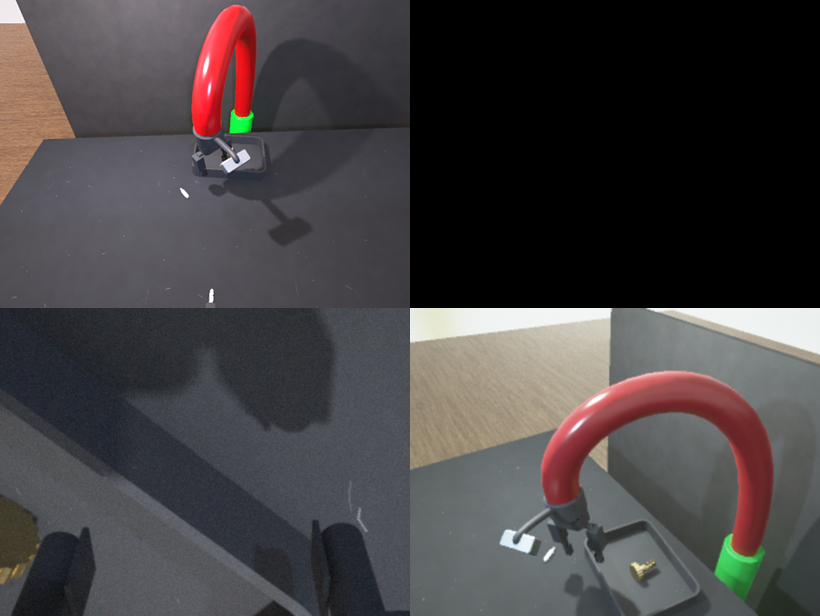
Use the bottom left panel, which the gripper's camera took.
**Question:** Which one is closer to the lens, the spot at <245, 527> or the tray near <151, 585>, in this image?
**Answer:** Looking at the spot at <245, 527> and the tray near <151, 585>, what sits nearer the lens is the spot at <245, 527>.

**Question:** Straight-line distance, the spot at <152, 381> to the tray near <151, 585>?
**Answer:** Straight-line distance, the spot at <152, 381> to the tray near <151, 585>: 98 mm.

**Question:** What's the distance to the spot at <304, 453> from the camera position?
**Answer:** The camera is separated from the spot at <304, 453> by 237 mm.

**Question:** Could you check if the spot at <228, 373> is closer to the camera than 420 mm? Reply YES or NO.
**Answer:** YES

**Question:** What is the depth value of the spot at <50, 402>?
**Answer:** The spot at <50, 402> sits 217 mm from the camera.

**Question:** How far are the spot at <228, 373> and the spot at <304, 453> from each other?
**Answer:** The vector from the spot at <228, 373> to the spot at <304, 453> has a length of 40 mm.

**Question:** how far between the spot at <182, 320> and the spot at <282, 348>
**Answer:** The distance from the spot at <182, 320> to the spot at <282, 348> is 35 mm.

